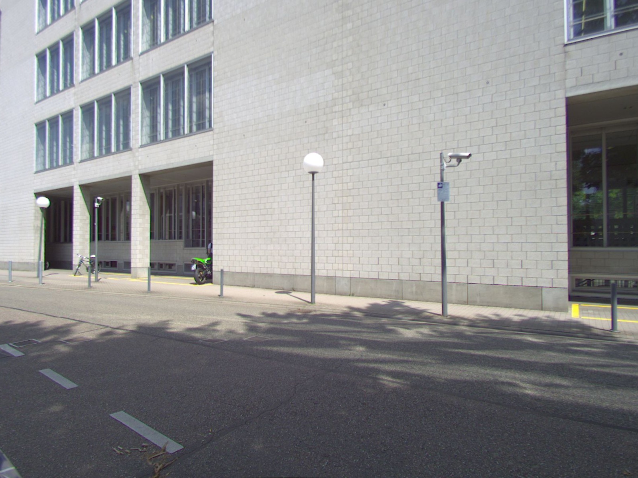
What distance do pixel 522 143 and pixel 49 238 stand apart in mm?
29961

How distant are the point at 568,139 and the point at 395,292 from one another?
5.38m

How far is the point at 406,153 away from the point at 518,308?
4716mm

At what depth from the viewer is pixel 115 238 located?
23.7 m

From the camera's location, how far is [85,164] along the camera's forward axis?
65.6ft

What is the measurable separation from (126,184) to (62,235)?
1443 centimetres

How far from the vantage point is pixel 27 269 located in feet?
76.9

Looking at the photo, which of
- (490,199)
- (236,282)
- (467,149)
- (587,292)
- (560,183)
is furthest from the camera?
(236,282)

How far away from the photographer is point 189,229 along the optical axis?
816 inches

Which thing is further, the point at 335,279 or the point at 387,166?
the point at 335,279

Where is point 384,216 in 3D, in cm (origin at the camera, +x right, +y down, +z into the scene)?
(186, -61, 1148)

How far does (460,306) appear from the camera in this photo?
9639mm

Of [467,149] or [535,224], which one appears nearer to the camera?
[467,149]

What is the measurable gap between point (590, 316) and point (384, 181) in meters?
5.67

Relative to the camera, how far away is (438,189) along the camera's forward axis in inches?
423

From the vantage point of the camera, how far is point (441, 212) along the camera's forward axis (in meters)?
10.7

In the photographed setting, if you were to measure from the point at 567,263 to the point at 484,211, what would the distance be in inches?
81.6

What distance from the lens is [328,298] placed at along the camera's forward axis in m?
10.8

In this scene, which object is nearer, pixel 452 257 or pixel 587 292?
pixel 452 257

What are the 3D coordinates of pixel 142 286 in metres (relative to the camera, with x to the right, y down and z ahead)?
(-6.23, 1.66, 13.65)

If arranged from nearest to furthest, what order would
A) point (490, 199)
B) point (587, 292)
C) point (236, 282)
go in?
point (490, 199), point (587, 292), point (236, 282)

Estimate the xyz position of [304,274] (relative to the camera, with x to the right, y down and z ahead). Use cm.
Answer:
(-49, 112, 1287)

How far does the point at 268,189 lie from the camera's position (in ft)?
44.9
